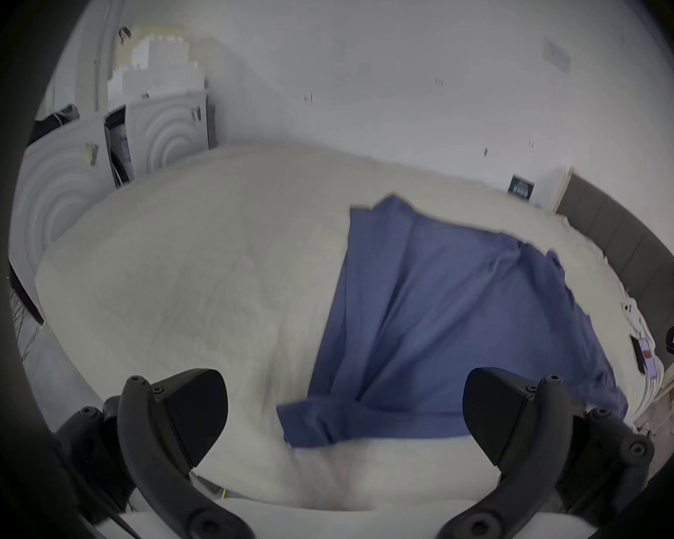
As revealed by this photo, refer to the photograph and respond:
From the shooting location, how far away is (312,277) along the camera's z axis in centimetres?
32.8

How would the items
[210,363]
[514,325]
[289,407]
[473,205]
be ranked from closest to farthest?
[289,407], [210,363], [514,325], [473,205]

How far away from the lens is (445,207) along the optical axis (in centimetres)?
58.2

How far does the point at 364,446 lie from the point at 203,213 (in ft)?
1.686

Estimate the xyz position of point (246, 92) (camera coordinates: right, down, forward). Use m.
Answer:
(-0.534, -1.012, 0.930)

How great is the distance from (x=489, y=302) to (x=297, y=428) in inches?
13.77

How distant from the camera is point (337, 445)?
0.169 metres

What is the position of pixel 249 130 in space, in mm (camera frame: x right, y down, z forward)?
(-534, -822, 1084)

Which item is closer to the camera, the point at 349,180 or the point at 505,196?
the point at 349,180

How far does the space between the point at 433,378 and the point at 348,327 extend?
0.401 feet

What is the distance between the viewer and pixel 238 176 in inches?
23.68

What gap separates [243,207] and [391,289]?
36.8 centimetres

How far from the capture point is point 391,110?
2.942 feet

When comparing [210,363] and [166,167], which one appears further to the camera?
[166,167]

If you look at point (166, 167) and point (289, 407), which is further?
point (166, 167)

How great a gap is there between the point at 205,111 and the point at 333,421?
4.870 ft

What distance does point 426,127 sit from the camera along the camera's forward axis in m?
0.909

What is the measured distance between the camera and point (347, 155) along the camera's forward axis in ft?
3.107

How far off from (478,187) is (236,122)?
140.0 cm

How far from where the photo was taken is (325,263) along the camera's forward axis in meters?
0.353

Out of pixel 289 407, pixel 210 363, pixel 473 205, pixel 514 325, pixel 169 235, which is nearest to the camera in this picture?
pixel 289 407

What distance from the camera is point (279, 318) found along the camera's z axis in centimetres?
27.0

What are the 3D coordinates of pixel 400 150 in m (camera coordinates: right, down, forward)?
(0.329, -0.627, 1.018)
